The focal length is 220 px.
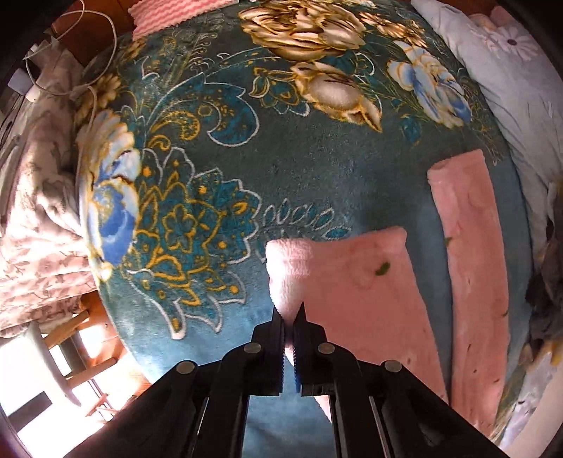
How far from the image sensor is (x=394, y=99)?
21.5cm

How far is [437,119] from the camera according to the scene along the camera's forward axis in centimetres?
22.3

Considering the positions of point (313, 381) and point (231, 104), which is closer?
point (313, 381)

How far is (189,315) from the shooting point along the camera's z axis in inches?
7.26

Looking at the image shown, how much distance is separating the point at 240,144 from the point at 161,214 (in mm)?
102

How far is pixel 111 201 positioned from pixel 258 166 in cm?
16.7

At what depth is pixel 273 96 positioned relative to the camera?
0.197 metres

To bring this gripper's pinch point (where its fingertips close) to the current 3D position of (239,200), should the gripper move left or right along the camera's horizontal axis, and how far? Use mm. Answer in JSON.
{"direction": "left", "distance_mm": 41}

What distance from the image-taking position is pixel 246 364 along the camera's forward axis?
68 mm

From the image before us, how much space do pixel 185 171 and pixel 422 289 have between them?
0.288 metres

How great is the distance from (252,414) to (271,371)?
7.78 inches

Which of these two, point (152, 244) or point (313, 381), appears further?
point (152, 244)

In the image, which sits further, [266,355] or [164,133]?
[164,133]

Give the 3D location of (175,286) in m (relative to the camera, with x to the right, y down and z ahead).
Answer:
(-0.103, 0.041, 0.184)

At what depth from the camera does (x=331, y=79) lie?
20.4 cm

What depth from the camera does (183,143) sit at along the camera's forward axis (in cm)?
18.6

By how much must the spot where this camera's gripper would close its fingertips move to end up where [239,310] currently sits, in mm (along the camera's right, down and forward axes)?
(-41, 27, 59)

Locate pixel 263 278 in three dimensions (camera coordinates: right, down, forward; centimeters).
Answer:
(-1.9, 3.2, 19.4)

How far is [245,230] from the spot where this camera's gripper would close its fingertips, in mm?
85

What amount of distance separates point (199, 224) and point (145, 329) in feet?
0.413

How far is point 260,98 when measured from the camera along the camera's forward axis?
0.195 m

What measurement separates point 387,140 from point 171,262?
267mm

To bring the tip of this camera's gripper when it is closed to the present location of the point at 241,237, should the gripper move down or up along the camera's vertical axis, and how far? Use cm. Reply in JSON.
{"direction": "up", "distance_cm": 4.0}

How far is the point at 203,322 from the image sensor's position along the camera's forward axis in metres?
0.185

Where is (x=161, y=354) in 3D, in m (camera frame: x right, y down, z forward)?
(-0.129, 0.117, 0.179)
